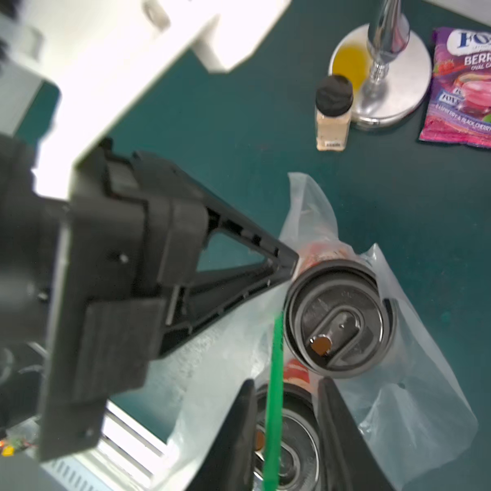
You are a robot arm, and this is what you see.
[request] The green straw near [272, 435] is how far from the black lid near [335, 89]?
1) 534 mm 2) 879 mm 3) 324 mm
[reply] 3
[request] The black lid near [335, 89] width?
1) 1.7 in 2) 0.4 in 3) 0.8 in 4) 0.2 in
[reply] 1
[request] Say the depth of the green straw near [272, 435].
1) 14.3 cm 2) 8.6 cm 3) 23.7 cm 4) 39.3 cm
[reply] 2
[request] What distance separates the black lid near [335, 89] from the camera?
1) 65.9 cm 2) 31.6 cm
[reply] 2
